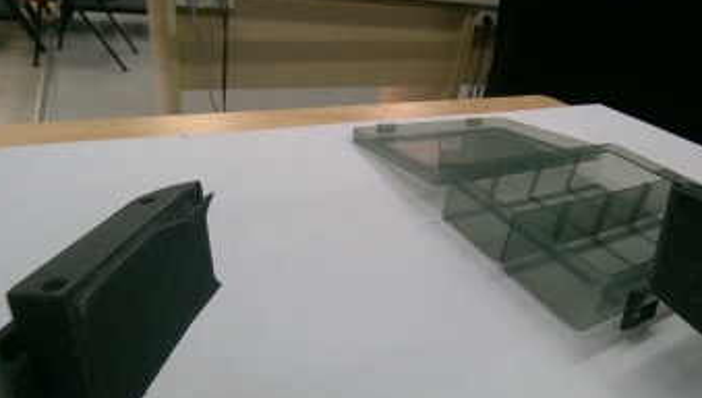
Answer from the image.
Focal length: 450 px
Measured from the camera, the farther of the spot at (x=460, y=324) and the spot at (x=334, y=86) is the spot at (x=334, y=86).
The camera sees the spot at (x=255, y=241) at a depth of 0.29m.
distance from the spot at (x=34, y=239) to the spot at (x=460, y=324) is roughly 0.25m
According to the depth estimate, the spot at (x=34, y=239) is 0.27m from the camera.
